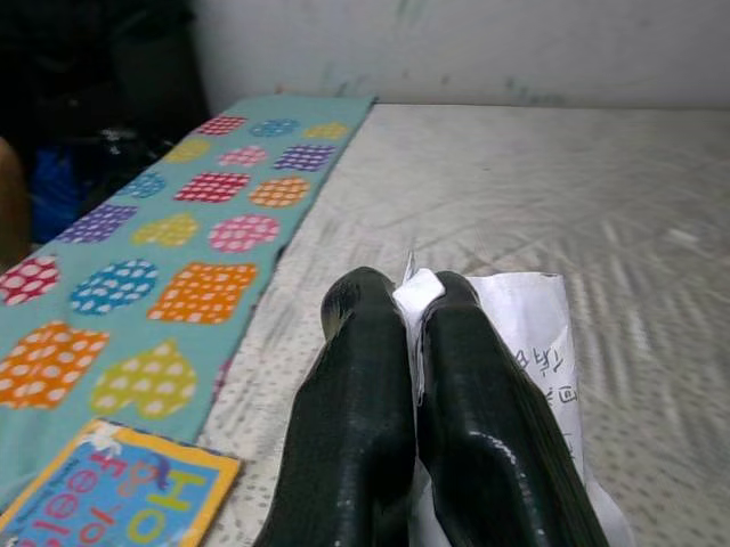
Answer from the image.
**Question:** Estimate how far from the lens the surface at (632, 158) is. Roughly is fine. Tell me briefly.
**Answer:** Depth: 103 cm.

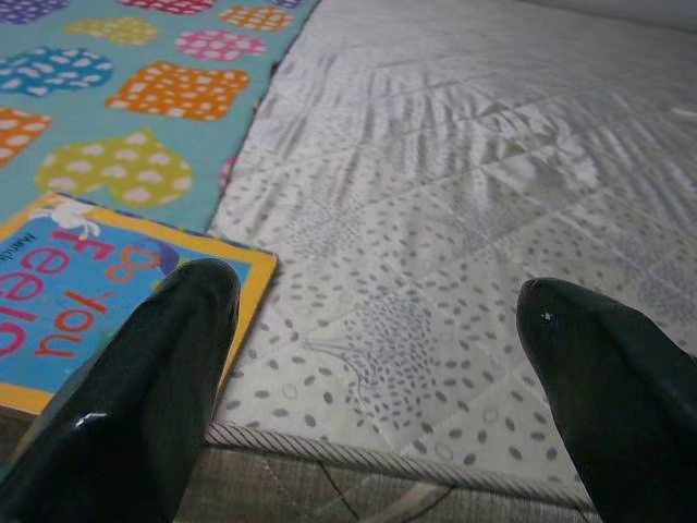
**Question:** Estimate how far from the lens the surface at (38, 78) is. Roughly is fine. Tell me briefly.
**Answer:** Depth: 51 cm.

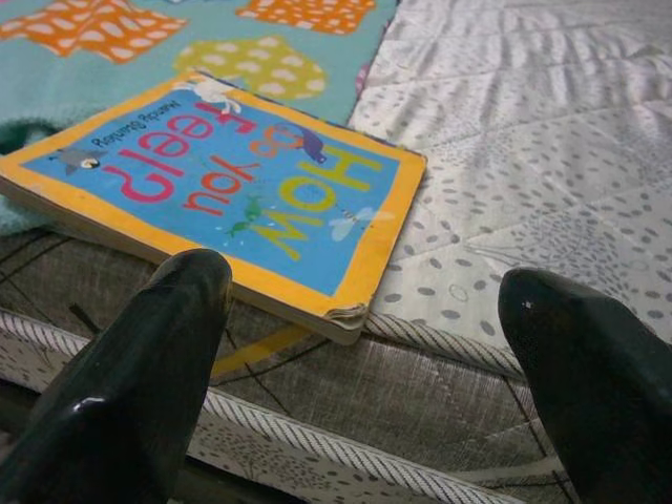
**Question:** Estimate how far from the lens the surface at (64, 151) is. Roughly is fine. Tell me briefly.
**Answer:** Depth: 22 cm.

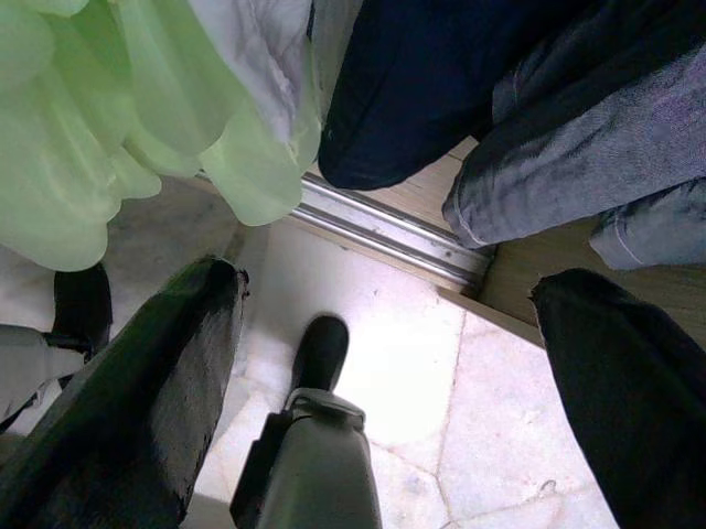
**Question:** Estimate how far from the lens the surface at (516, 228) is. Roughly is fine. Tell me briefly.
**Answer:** Depth: 25 cm.

